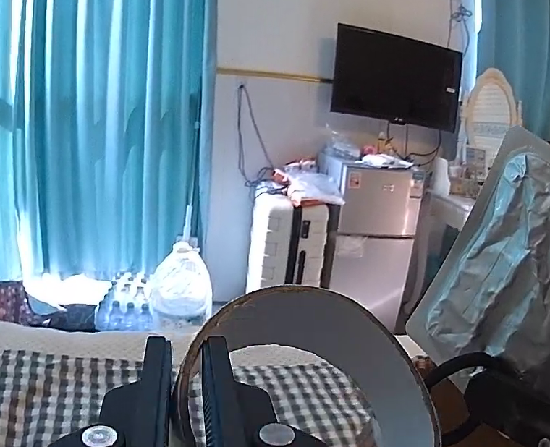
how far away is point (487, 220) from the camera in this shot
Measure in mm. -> around 151 millimetres
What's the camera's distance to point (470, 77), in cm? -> around 219.0 centimetres
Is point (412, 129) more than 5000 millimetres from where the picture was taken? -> nope
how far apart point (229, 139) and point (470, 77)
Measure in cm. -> around 137.0 centimetres
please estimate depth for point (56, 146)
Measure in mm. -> around 1950 millimetres
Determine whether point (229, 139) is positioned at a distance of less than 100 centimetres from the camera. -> nope
